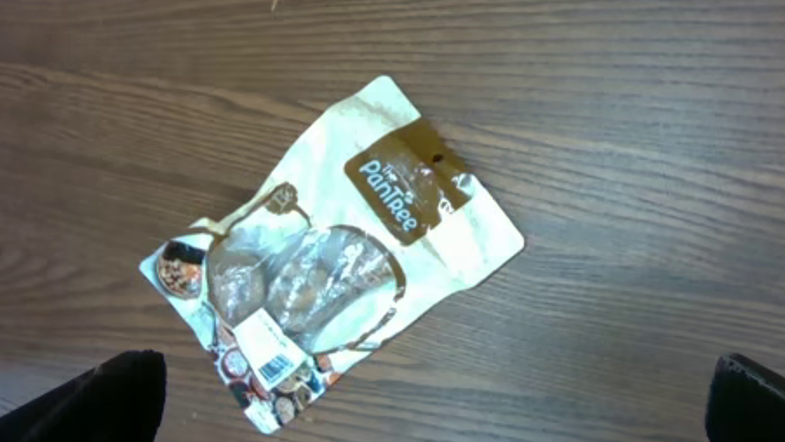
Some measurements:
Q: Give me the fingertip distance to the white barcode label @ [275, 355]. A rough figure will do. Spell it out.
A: thirty-two centimetres
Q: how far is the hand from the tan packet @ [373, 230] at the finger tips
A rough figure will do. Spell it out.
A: twenty-eight centimetres
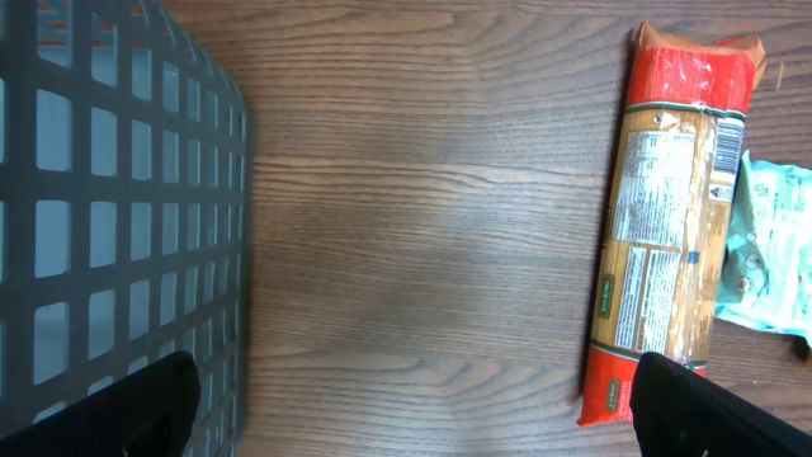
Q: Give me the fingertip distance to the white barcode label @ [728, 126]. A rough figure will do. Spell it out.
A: thirty-two centimetres
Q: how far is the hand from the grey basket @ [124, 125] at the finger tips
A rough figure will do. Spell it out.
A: eighteen centimetres
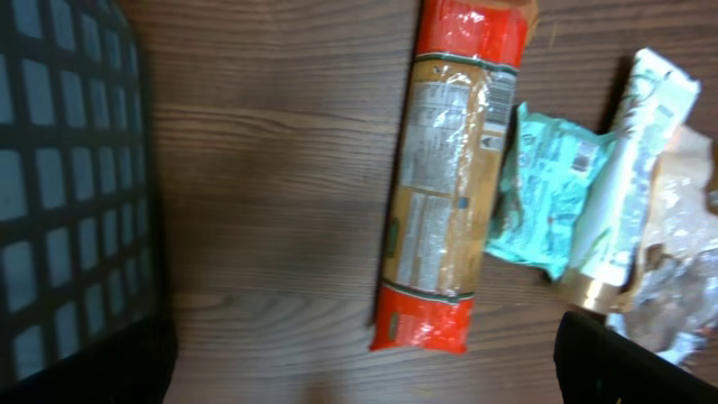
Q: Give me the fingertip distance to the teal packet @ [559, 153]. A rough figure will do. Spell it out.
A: twenty-six centimetres
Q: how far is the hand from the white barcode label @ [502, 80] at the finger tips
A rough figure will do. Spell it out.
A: twenty-four centimetres
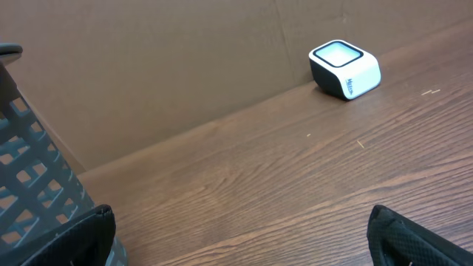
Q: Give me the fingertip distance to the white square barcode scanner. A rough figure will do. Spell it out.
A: forty-five centimetres
